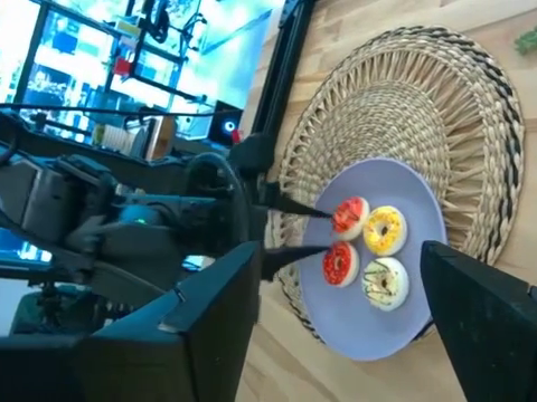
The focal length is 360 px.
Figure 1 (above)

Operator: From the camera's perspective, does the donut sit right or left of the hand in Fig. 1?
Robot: Right.
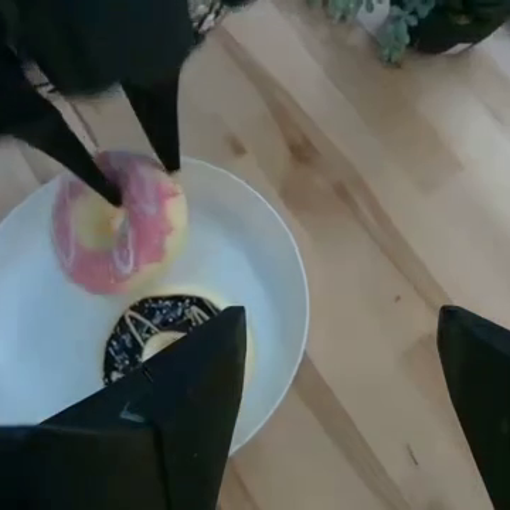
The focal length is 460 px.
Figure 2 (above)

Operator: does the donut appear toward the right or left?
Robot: Left.
